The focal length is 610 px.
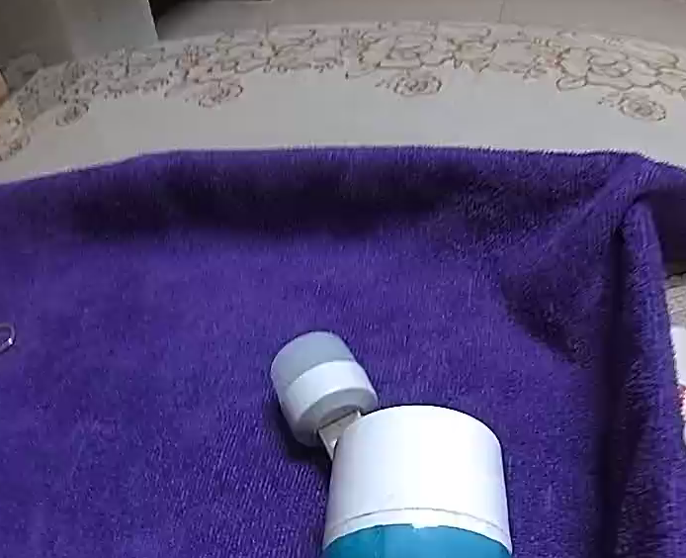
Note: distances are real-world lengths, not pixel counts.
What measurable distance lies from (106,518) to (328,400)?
0.242 feet

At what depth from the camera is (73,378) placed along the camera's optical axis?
0.19 meters

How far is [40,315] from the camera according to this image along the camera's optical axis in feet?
0.73

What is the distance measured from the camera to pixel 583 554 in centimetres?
12.2

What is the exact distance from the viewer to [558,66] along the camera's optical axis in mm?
309

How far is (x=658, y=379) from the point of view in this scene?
119 mm

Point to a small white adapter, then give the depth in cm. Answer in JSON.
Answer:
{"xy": [318, 381], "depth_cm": 14.6}

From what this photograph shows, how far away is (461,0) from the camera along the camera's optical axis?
5.154ft

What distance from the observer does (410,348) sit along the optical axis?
0.18 meters

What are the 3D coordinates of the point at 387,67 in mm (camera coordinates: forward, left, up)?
(328, -22, 120)

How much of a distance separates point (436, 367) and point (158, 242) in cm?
12.0

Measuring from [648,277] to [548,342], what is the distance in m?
0.04

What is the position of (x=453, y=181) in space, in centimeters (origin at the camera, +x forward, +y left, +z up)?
(18.9, -3.4, 3.1)

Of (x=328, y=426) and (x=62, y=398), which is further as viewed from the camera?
(x=62, y=398)

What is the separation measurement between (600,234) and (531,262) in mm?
25

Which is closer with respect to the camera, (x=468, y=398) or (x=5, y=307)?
(x=468, y=398)

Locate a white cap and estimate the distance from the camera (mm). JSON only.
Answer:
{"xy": [418, 470], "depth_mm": 97}

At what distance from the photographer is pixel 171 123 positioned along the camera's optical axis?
0.33 meters

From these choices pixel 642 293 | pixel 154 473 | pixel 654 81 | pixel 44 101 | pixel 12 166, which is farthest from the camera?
pixel 44 101
